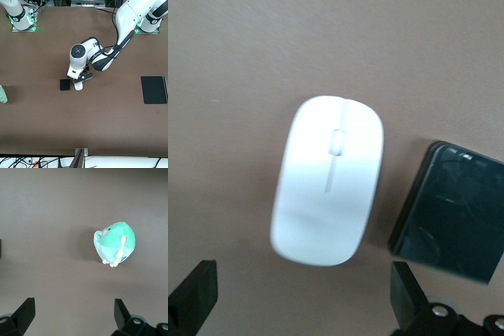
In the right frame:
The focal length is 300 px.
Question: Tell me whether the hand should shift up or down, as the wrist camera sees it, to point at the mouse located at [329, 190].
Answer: Up

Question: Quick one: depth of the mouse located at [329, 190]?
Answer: Roughly 181 millimeters

